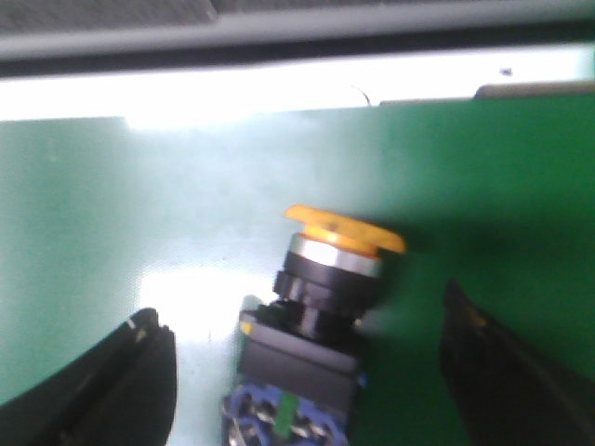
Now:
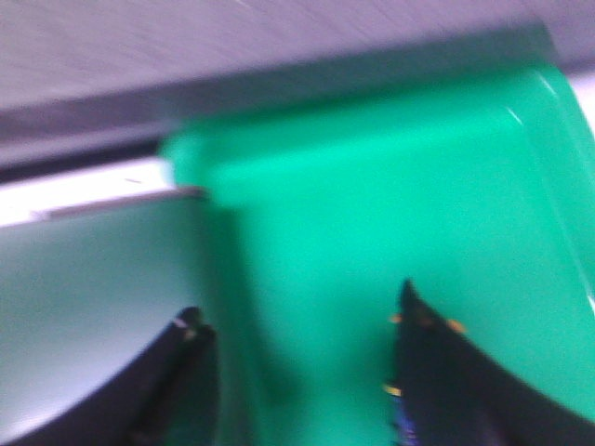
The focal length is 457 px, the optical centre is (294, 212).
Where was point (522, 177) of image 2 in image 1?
out of view
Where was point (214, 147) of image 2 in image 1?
out of view
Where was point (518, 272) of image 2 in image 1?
out of view
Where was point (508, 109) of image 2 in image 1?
out of view
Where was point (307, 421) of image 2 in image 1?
out of view
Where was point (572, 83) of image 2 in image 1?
out of view
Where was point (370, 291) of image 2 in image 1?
out of view
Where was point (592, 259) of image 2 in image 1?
out of view
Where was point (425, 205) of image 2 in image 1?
out of view
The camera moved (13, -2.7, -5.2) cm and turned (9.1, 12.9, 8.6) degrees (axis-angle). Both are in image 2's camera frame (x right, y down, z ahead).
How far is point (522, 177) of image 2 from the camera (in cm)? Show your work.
Match in image 1: out of view, so can't triangulate
Depth by eye: about 31.6 cm
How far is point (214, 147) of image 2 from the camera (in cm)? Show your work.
Match in image 1: out of view, so can't triangulate
Depth by eye: about 27.4 cm
